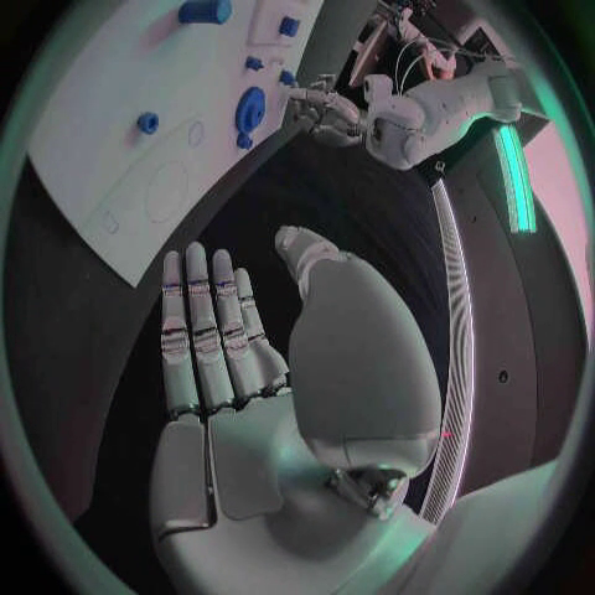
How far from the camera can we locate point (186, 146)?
0.14 metres

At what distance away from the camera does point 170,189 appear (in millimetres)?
150

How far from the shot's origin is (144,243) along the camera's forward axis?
0.15 metres

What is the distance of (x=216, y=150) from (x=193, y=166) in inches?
1.73

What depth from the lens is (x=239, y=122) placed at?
181 mm

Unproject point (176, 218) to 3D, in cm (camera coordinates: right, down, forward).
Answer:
(-16.1, -8.7, 19.1)

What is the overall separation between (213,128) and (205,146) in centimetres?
2.2

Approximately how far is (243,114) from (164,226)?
162 millimetres

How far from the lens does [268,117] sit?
254 mm

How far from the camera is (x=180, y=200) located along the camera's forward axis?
0.18m

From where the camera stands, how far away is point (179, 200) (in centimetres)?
17.6

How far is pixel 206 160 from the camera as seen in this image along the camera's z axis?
0.602ft

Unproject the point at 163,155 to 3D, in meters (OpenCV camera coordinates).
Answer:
(-0.128, -0.112, 0.113)

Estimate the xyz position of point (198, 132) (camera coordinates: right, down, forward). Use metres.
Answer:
(-0.108, -0.152, 0.139)

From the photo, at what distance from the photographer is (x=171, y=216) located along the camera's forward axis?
178 millimetres
